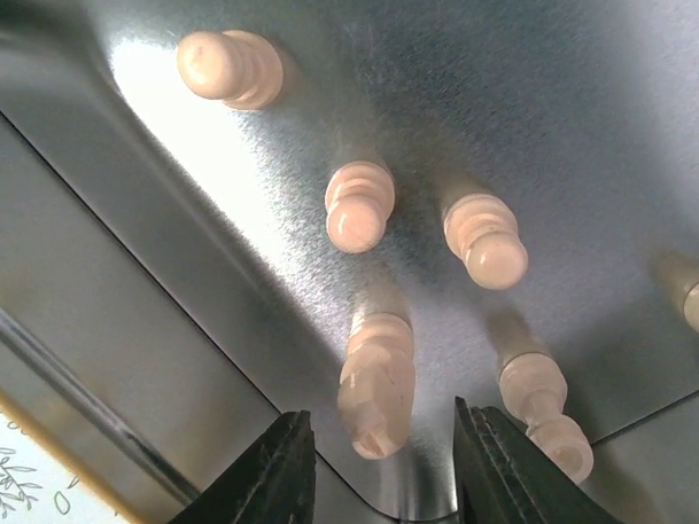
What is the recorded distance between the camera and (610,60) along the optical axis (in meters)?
0.100

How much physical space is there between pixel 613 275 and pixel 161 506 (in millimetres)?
109

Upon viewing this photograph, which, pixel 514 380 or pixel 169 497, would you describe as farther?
pixel 514 380

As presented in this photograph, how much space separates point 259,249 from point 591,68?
0.085m

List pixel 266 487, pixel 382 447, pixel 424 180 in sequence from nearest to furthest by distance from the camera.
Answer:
pixel 266 487 → pixel 382 447 → pixel 424 180

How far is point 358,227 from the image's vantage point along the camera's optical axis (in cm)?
8.9

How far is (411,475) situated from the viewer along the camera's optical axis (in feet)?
0.465

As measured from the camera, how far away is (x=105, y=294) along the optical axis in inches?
4.43

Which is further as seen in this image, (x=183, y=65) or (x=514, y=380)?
(x=514, y=380)

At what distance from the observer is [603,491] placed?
12.0 cm

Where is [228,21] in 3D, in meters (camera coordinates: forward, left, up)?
(0.105, 0.025, 0.051)

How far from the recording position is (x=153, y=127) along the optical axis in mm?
114

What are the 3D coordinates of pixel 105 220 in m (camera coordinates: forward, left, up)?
(0.123, 0.059, 0.010)

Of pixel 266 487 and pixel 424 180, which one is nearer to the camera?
pixel 266 487

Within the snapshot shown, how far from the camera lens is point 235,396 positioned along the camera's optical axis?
0.420 ft

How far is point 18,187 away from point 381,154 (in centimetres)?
7.8

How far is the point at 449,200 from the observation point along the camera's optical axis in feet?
0.372

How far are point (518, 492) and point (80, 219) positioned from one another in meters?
0.110

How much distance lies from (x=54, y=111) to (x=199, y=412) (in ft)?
0.248

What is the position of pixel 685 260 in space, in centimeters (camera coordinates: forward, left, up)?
(11.2, -8.1, 0.0)

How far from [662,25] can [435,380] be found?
97 mm

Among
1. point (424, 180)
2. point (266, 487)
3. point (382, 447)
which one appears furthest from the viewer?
point (424, 180)

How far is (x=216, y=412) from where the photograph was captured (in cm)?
11.9
